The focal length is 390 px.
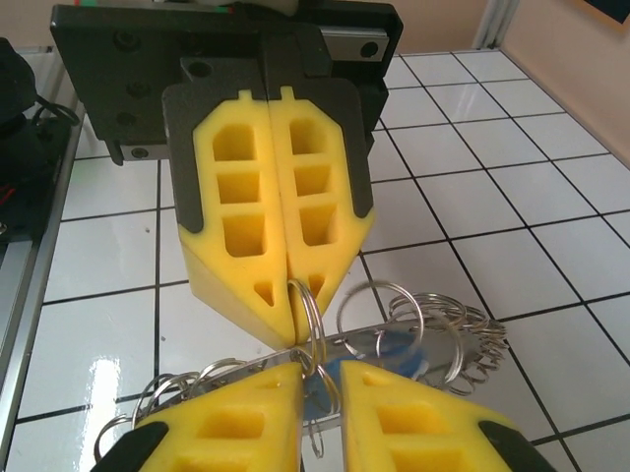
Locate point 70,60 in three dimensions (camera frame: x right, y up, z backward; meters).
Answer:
(-0.065, 0.048, -0.103)

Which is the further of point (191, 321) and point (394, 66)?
point (394, 66)

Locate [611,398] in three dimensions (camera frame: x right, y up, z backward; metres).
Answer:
(0.247, -0.132, -0.320)

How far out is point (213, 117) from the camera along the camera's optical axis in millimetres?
99

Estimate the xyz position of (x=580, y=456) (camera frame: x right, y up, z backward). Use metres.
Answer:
(0.201, -0.164, -0.291)

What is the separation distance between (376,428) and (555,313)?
1.248ft

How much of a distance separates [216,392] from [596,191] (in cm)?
56.0

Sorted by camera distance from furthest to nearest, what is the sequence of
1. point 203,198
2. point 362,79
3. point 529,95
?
point 529,95, point 362,79, point 203,198

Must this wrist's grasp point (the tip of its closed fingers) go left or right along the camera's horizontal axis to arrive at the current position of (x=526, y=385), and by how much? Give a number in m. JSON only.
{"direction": "right", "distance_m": 0.175}

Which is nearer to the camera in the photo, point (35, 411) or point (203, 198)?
point (203, 198)

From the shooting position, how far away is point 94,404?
29.3 cm

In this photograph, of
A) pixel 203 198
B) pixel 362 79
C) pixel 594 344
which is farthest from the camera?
pixel 594 344

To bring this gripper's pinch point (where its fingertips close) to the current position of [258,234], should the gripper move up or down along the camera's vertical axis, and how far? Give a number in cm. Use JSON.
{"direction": "up", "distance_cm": 3.6}

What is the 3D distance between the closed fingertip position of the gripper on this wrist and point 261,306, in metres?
0.024

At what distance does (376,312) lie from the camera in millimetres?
358

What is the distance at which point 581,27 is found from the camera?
0.597 metres

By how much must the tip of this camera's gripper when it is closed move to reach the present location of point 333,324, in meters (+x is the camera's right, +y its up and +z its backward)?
(0.014, -0.041, -0.255)

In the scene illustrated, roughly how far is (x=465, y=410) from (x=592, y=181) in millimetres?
552

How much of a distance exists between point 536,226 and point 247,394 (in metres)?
0.453

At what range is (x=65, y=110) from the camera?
48.7 centimetres

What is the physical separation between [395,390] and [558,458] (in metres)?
0.306

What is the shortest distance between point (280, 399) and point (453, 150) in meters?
0.506

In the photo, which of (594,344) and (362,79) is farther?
(594,344)

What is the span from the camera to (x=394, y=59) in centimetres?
66.5

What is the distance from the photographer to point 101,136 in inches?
5.01

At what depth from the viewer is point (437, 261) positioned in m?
0.400

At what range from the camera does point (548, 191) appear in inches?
18.81
